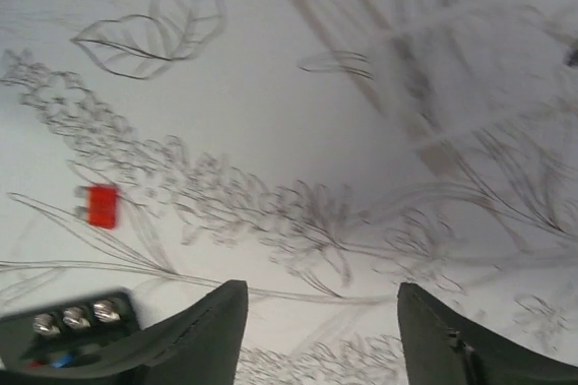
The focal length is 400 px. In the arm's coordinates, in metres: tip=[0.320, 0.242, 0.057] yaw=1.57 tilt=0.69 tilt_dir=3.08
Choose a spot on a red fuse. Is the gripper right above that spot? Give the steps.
Red fuse: pixel (100, 214)
Where the gripper would land: (312, 260)
Offset right in the image ≈ -0.100 m
Offset up in the image ≈ 0.023 m
Image right, in the arm's axes = (cos(yaw), sin(yaw)) = (cos(1.57), sin(1.57)) = (0.001, 1.000)
Image up, in the arm's axes = (-sin(yaw), cos(yaw)) = (-1.000, 0.001)
Move = offset right · image right + offset up · image up = -0.100 · (0.001, 1.000) + 0.023 · (-1.000, 0.001) = (-0.023, -0.100) m
Goal = tip + move = (0.320, 0.242) + (-0.023, -0.100) = (0.297, 0.142) m
Length of the move = √((-0.023)² + (-0.100)²) = 0.103 m
Lined up (within 0.02 m)? 0.103 ≥ 0.02, so no
